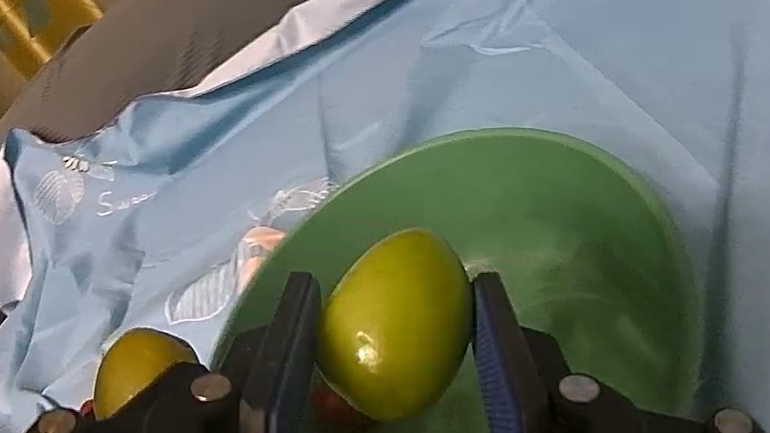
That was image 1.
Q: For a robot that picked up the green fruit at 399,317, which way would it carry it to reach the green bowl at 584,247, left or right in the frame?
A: Right.
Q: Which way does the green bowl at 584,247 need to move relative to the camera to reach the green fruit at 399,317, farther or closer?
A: Closer.
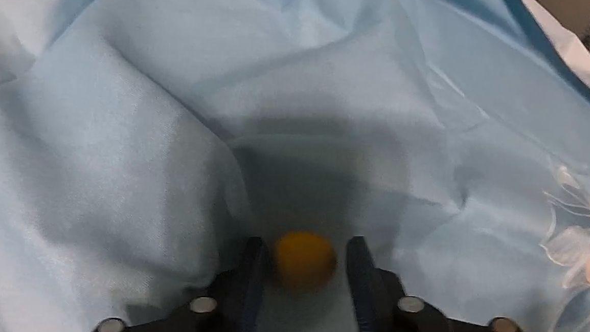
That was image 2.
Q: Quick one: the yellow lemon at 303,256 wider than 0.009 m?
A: Yes.
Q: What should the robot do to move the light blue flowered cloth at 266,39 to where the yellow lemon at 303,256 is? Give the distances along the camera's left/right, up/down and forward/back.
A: 0.023 m right, 0.109 m down, 0.062 m back.
